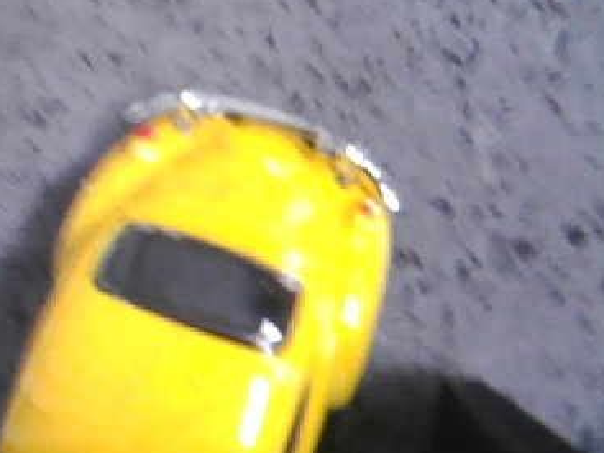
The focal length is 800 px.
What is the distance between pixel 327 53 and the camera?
0.129m

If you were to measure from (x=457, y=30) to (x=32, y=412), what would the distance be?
83 mm

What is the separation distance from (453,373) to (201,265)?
0.054 m

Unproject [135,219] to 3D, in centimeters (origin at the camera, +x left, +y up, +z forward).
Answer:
(2.1, 0.1, 10.0)

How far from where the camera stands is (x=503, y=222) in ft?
0.420

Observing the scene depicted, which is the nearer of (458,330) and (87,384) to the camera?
(87,384)

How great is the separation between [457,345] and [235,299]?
4.9 cm

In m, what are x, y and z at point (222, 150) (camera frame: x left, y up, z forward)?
(0.011, 0.010, 0.106)

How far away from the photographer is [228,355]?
0.305ft

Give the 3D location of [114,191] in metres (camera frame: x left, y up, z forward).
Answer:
(0.025, 0.005, 0.108)

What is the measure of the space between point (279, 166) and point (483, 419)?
0.040m

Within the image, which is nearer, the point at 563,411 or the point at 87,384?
the point at 87,384

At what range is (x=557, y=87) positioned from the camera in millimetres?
125

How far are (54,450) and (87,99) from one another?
2.55 inches

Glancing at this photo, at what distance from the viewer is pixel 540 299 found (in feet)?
0.422

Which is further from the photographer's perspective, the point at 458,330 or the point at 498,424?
the point at 458,330

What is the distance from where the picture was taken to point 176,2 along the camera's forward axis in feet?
0.430

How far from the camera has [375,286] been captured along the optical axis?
110mm

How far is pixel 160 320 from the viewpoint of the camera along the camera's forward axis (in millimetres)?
93

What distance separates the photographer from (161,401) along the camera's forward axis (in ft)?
0.298
